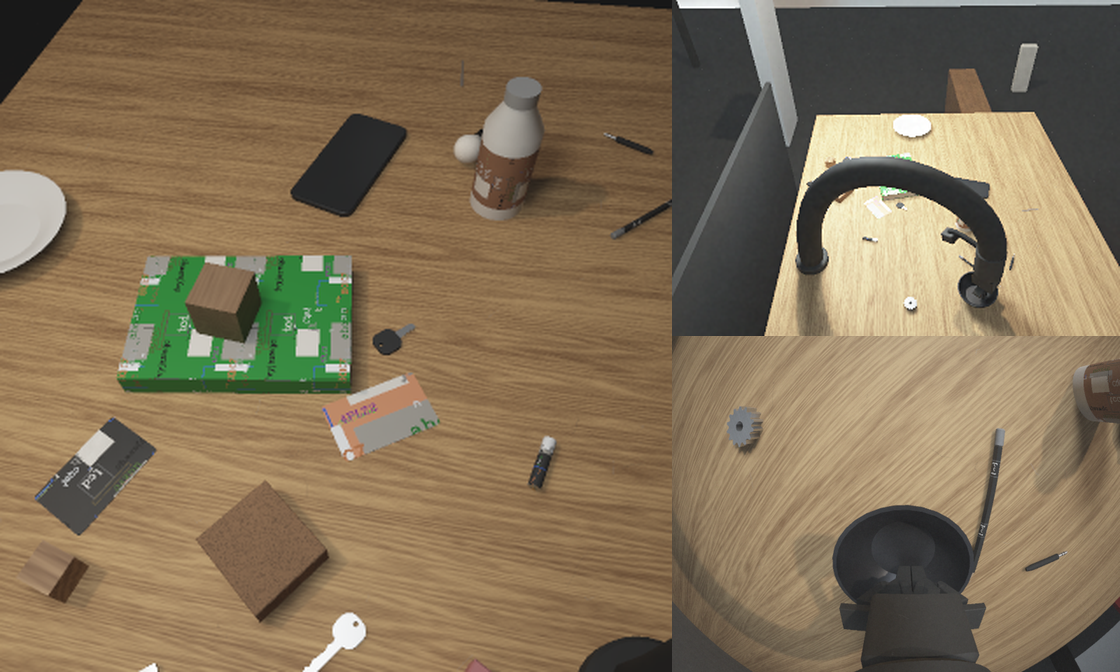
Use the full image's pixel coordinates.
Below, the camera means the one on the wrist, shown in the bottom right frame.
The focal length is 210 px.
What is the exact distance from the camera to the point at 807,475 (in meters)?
0.16

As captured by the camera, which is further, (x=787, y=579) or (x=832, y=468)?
(x=787, y=579)

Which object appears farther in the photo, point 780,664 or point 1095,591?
point 780,664

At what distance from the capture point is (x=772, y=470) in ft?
0.51

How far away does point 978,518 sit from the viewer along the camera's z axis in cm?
16.4

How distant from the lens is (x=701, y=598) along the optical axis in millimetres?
236

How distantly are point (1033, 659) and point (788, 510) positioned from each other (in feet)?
1.54

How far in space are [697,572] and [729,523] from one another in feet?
0.53

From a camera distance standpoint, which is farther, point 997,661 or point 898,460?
point 997,661

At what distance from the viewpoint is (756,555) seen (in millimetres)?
187

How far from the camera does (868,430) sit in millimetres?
143

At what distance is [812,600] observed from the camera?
0.20 m

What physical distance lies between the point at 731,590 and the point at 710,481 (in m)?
0.16

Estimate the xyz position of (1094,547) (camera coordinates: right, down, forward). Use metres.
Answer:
(0.246, 0.053, 0.173)

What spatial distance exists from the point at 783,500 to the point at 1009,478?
19.0 cm

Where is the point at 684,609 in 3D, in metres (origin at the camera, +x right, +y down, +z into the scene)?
(-0.507, 0.253, 0.269)

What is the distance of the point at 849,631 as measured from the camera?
220 mm
